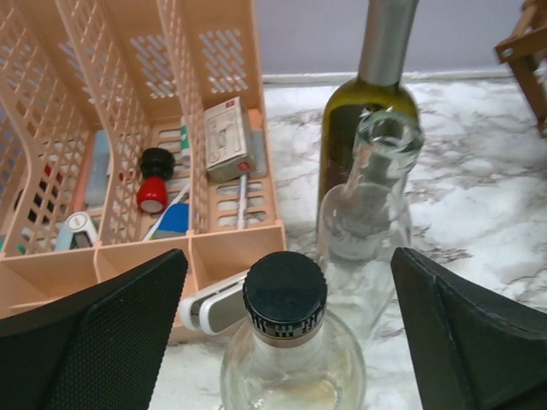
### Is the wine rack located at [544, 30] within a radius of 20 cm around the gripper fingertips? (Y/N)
N

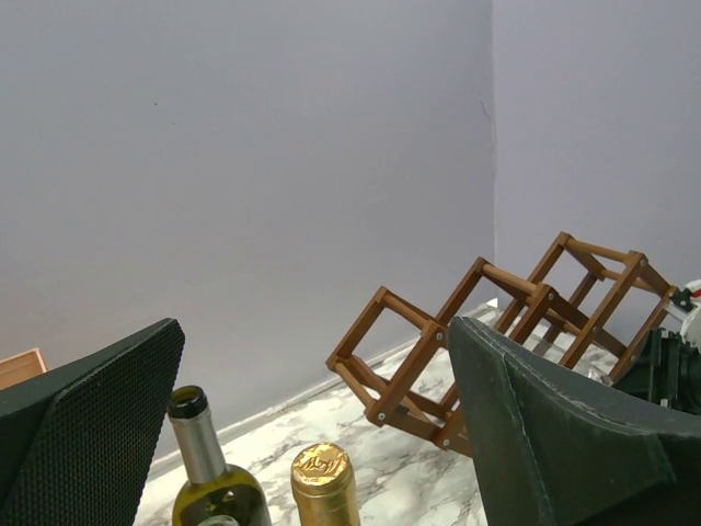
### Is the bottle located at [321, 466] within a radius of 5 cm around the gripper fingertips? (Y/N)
N

